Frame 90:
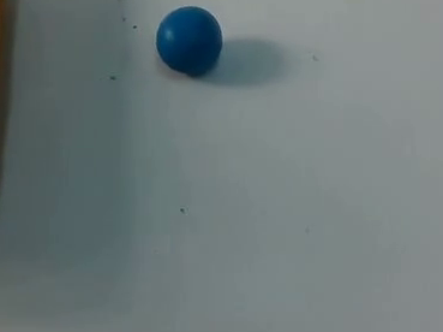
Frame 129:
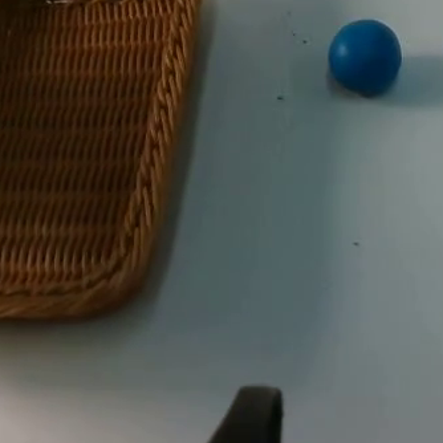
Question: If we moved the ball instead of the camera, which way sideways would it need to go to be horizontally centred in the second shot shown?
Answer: left

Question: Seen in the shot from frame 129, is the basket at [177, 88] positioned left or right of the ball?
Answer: left

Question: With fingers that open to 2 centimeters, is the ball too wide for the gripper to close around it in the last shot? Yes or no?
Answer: yes

